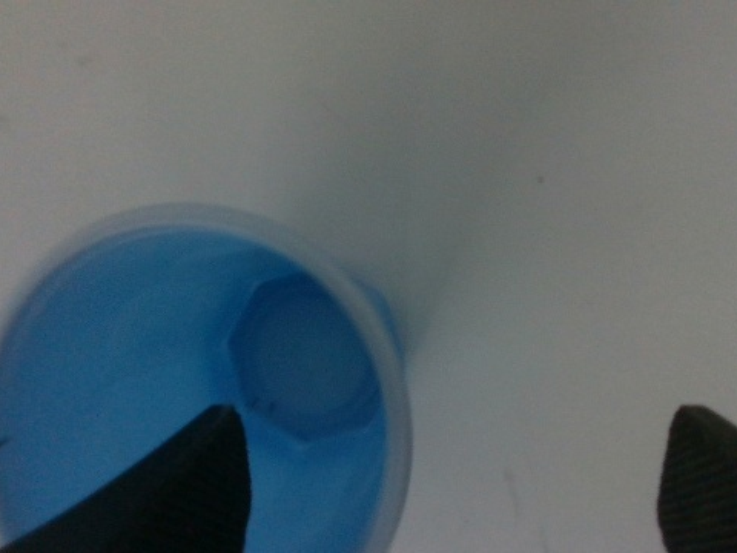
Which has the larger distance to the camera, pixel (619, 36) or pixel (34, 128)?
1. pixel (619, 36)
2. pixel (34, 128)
2. pixel (34, 128)
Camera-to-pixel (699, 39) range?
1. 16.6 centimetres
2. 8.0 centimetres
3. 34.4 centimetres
1. 16.6 centimetres
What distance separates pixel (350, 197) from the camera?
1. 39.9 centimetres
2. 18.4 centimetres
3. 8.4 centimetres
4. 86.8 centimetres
2. 18.4 centimetres
